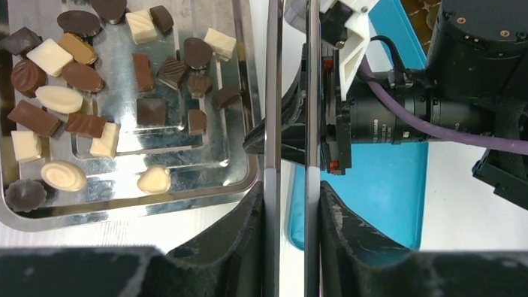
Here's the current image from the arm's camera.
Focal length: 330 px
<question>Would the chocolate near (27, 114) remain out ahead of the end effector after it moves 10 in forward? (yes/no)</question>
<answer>no</answer>
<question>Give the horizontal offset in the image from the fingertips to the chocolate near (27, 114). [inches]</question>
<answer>9.7 in left</answer>
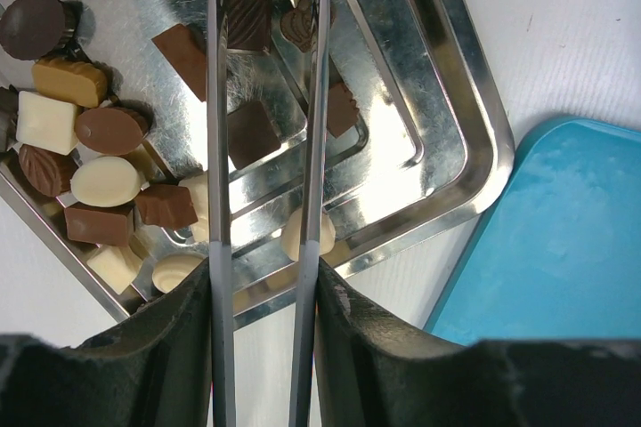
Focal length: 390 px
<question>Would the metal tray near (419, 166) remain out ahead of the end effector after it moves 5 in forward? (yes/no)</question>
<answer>no</answer>
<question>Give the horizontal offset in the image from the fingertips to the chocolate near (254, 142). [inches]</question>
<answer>0.2 in left</answer>
